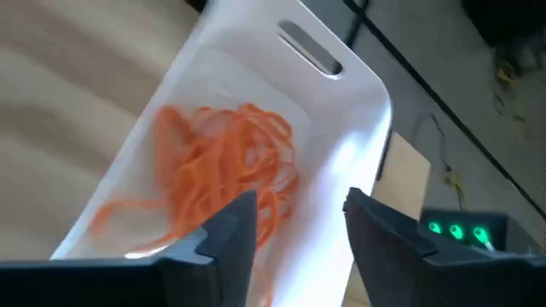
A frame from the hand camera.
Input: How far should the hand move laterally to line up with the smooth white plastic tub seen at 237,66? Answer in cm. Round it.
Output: Left: 4 centimetres.
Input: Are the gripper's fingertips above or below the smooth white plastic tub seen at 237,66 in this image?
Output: Below.
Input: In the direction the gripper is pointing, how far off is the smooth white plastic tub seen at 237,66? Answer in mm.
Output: 137 millimetres.
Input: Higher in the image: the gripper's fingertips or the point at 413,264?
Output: The gripper's fingertips.
